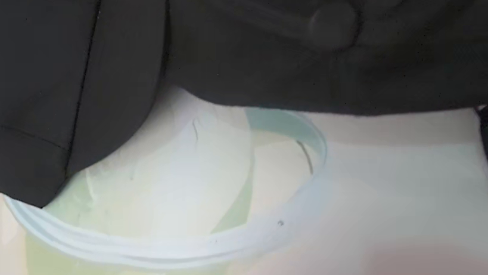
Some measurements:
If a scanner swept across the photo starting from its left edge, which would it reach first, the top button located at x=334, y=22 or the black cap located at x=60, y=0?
the black cap
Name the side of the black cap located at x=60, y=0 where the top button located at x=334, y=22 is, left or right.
right
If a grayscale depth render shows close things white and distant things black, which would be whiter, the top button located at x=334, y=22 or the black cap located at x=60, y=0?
the top button
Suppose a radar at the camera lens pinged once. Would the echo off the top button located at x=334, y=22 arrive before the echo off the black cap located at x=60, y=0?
yes
